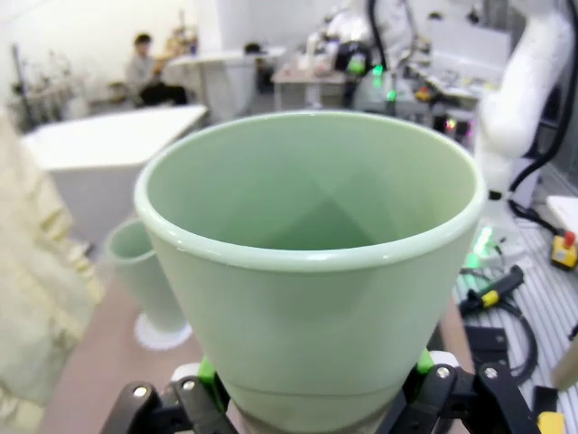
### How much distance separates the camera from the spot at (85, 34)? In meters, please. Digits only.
3.65

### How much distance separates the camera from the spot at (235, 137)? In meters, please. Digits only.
0.11

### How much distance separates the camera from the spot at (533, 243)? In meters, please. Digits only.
0.79

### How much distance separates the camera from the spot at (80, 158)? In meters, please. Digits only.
1.02

